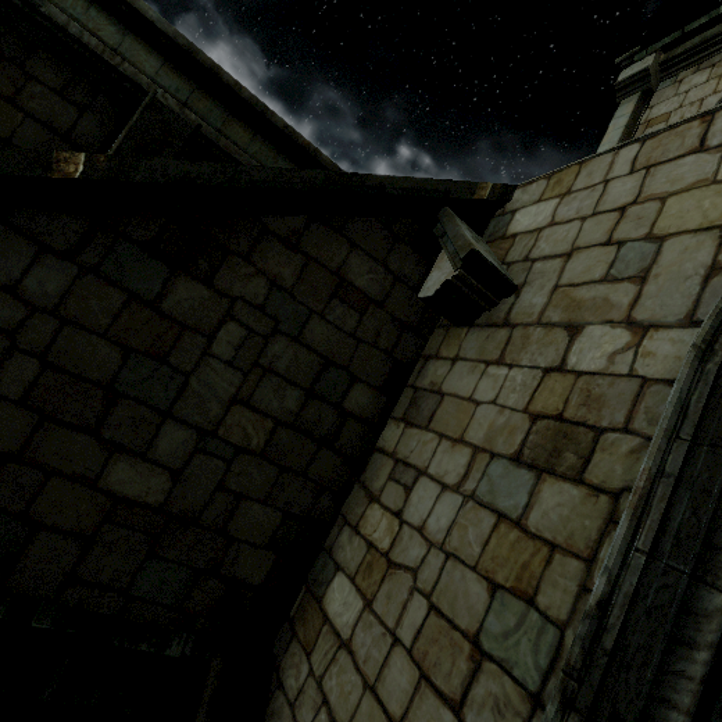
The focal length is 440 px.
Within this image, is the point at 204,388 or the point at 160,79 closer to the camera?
the point at 204,388

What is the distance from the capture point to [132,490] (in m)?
3.59

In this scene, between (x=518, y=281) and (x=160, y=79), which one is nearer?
(x=518, y=281)

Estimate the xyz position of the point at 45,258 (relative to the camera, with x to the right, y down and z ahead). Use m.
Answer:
(-2.25, -0.73, 3.27)

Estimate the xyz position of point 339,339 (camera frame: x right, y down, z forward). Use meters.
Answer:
(-0.20, -0.20, 4.25)

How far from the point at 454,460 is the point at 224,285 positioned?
2.37 meters

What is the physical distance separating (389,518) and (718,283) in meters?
2.81

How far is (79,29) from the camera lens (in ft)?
17.0

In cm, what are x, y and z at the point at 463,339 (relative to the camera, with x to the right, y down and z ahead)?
(97, -20, 417)

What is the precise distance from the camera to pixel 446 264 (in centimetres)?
404

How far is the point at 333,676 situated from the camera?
3311 millimetres

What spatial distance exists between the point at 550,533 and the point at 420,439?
1.57 metres

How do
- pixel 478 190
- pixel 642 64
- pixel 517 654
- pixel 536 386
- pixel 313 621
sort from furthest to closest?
pixel 642 64
pixel 478 190
pixel 313 621
pixel 536 386
pixel 517 654

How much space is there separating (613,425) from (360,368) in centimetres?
237

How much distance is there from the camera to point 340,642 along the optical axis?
346cm

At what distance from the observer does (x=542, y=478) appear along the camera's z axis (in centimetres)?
272

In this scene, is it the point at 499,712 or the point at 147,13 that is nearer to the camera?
the point at 499,712

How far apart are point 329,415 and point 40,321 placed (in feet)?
7.76

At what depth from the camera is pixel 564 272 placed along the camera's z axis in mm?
3502

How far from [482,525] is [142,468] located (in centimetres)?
266

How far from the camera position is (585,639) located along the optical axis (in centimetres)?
203

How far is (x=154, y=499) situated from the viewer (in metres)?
3.66

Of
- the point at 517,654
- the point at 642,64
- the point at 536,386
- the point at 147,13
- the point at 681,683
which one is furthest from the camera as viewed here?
the point at 642,64
